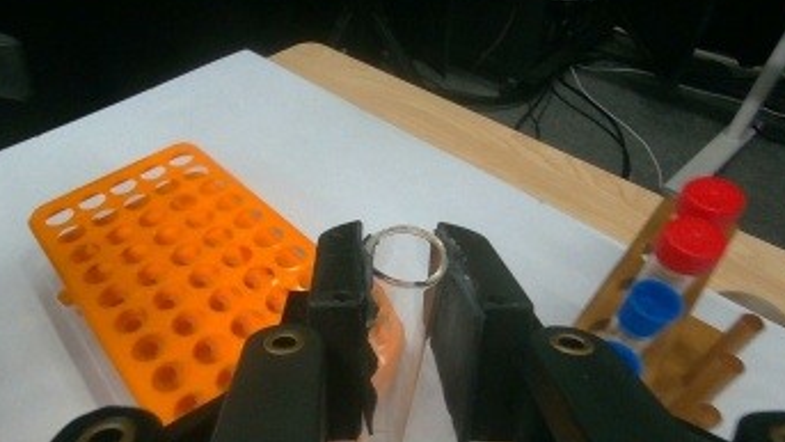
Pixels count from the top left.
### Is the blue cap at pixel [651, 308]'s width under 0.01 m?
nope

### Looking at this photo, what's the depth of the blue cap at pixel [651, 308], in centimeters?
16.3

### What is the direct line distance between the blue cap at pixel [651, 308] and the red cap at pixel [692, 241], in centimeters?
3.3

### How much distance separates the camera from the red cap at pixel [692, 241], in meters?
0.174

